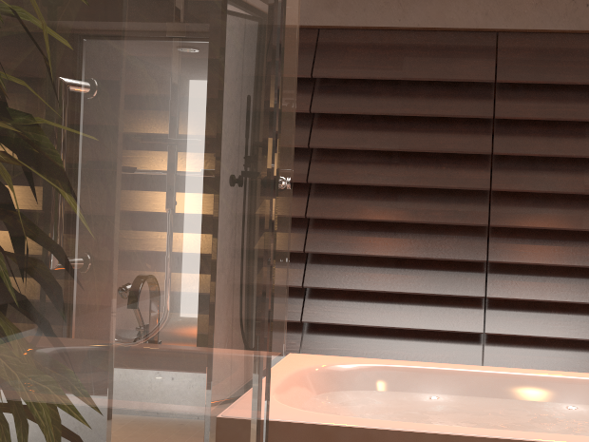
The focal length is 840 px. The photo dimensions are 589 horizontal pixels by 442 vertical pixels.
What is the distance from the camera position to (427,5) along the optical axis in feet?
14.7

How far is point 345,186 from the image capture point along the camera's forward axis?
4.60m

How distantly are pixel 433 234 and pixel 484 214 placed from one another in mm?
291

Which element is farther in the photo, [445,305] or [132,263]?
[445,305]

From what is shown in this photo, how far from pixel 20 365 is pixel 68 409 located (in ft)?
0.12

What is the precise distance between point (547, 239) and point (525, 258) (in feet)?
0.54

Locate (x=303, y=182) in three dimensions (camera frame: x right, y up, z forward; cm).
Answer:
(5, 21, 466)

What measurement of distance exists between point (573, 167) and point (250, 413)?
4.10 metres

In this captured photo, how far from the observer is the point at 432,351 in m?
4.46

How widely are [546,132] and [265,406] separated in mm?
4056

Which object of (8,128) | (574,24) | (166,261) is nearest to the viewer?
(8,128)

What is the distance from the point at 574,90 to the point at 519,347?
1389 mm

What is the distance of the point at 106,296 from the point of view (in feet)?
1.03

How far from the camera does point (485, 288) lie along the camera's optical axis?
4.53 meters

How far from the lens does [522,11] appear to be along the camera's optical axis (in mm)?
4366

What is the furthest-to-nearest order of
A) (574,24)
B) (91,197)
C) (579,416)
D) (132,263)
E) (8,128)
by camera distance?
(574,24), (579,416), (132,263), (91,197), (8,128)

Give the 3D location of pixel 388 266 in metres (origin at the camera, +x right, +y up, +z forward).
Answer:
(0.51, -0.25, 4.54)

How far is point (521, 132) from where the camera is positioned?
172 inches

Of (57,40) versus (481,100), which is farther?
(481,100)

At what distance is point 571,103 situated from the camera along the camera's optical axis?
14.1ft

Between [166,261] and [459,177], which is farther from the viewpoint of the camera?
[459,177]

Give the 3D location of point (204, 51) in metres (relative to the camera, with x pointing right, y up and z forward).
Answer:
(-0.04, 0.08, 0.41)

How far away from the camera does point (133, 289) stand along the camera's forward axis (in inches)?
13.3
